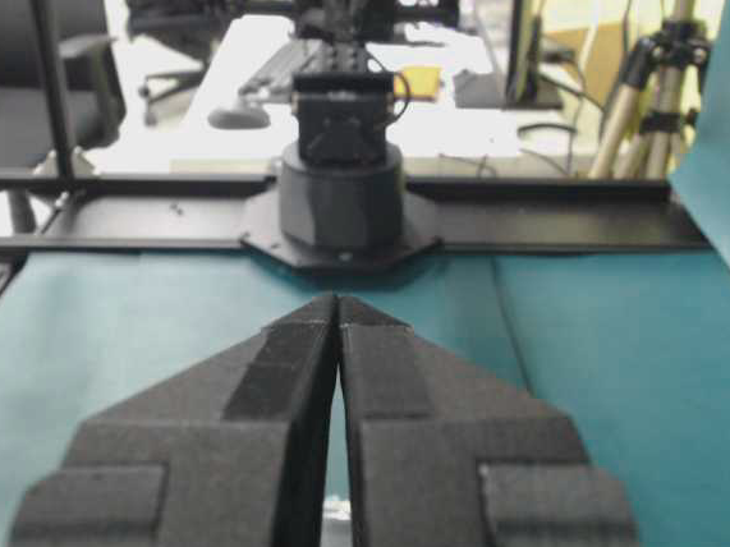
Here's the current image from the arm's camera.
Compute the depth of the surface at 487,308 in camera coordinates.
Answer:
68.9 cm
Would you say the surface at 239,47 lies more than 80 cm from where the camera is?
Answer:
Yes
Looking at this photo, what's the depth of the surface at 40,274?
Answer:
72.0 cm
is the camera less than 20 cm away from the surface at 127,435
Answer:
Yes
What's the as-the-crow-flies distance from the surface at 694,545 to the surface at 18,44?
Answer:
181.7 cm
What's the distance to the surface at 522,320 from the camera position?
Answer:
67.6 cm
